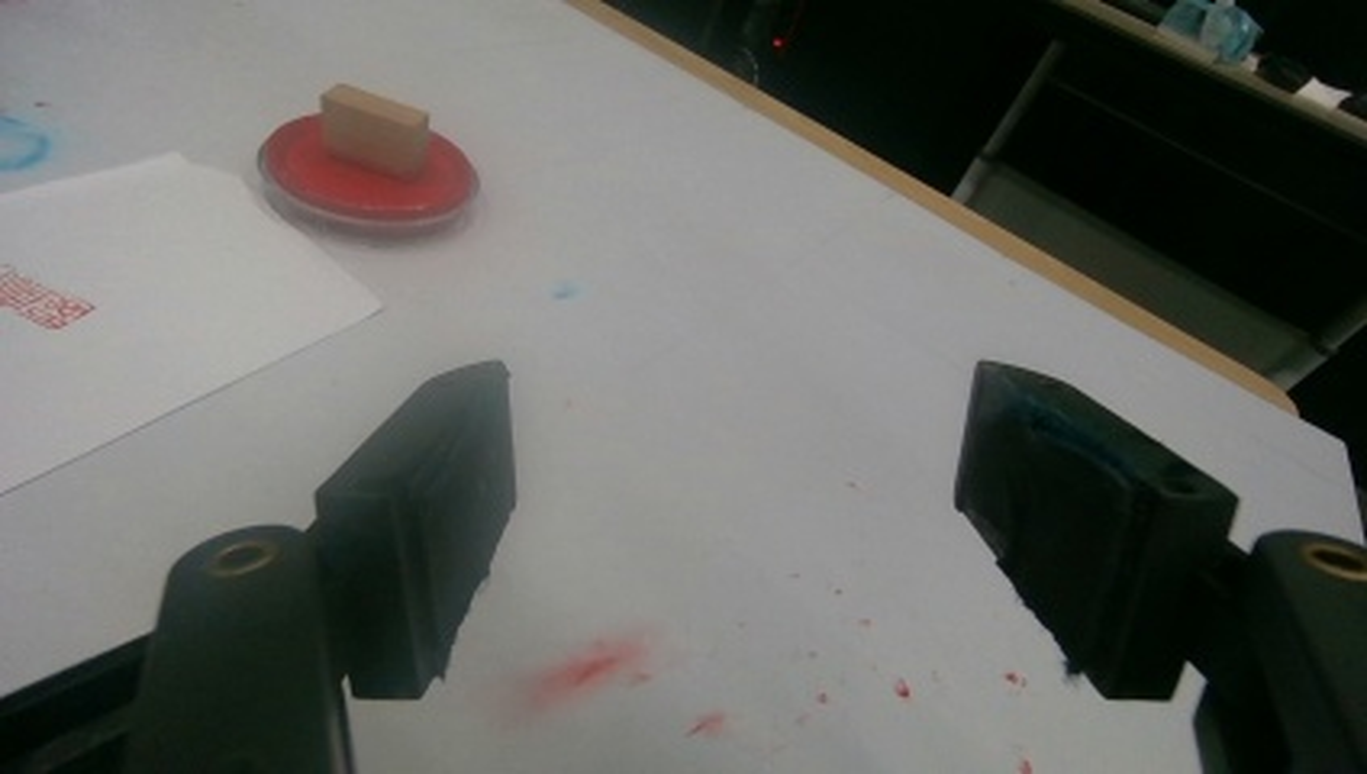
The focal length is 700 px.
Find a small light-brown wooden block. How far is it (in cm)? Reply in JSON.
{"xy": [372, 124], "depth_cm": 25.3}
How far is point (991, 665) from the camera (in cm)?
20.3
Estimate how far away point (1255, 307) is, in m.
1.382
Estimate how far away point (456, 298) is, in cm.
25.0
